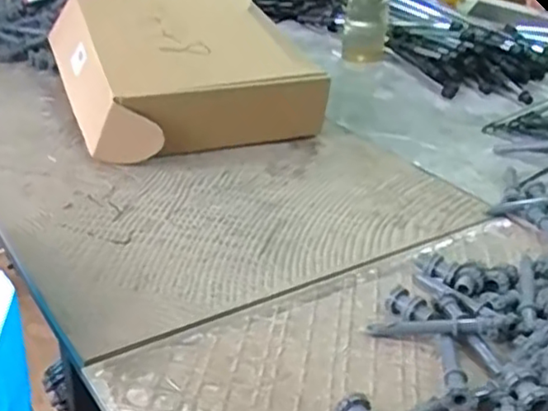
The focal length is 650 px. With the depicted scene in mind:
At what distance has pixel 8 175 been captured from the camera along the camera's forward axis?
715mm

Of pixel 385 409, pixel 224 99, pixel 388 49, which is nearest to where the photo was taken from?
pixel 385 409

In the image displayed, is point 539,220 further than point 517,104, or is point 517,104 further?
point 517,104

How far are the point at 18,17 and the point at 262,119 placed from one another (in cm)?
59.7

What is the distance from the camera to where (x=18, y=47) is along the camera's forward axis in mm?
1044

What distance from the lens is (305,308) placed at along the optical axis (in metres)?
0.55

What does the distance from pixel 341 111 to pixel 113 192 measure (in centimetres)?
52.0

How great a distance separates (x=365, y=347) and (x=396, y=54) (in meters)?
0.73

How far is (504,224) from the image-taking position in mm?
703

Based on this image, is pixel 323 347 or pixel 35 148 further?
pixel 35 148

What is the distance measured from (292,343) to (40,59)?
714mm

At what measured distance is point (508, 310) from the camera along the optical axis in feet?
1.80

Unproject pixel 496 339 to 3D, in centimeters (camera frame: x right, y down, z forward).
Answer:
(17.2, 10.6, 52.9)

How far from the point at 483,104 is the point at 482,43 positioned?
0.327 feet

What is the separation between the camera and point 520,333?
0.53 meters

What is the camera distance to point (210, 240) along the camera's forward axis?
0.64m

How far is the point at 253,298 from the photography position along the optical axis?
559 mm

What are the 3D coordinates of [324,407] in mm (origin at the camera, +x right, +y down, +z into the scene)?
(35, 141, 455)

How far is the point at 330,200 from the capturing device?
722 millimetres

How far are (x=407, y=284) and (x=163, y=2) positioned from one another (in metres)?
0.50

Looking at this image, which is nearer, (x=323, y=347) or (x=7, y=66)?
(x=323, y=347)

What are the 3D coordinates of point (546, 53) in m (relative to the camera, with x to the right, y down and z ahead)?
(0.392, -0.218, 1.024)

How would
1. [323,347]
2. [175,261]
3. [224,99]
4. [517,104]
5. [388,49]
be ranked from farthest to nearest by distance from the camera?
1. [388,49]
2. [517,104]
3. [224,99]
4. [175,261]
5. [323,347]
